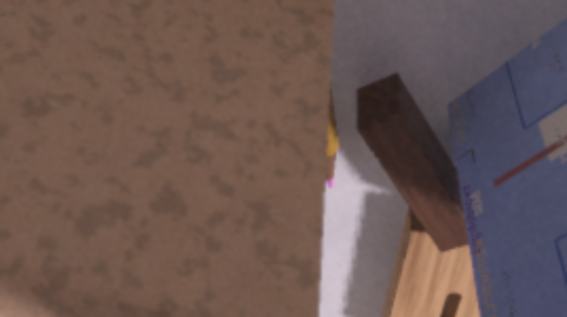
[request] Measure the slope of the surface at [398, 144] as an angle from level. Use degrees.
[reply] roughly 0 deg
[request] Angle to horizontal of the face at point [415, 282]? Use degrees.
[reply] roughly 0 deg
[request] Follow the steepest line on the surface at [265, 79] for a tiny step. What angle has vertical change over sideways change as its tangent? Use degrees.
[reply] roughly 90 deg
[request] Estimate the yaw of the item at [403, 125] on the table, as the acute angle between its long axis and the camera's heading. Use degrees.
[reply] roughly 36 deg
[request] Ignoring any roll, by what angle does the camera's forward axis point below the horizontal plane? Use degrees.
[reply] roughly 47 deg
